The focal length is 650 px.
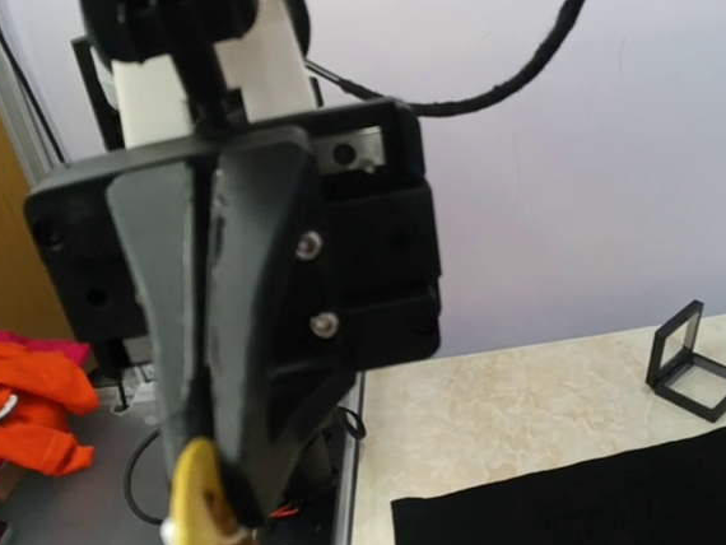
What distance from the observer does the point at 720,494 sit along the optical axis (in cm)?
47.2

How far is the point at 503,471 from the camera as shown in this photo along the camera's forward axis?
55.5 centimetres

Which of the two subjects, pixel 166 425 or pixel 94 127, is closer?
pixel 166 425

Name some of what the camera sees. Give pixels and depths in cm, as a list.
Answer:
- banana [206,534]: 8.2 cm

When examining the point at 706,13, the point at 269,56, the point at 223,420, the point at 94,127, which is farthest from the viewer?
the point at 94,127

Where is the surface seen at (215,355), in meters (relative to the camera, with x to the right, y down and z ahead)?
(-0.024, 0.014, 0.105)

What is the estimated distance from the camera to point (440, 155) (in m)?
0.659

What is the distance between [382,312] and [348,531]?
1.373 feet

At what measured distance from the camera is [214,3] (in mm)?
123

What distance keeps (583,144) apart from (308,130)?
0.545 meters

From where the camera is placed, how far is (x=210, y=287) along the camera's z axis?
0.117 m

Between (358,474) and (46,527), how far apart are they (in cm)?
32.7

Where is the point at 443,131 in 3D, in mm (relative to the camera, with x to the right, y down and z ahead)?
(82, -142, 646)

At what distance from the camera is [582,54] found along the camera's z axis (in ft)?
1.964

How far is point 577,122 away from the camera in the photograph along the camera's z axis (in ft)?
2.076

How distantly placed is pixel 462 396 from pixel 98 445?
16.35 inches

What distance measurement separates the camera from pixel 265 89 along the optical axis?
0.543 ft

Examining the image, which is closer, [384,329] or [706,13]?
[384,329]
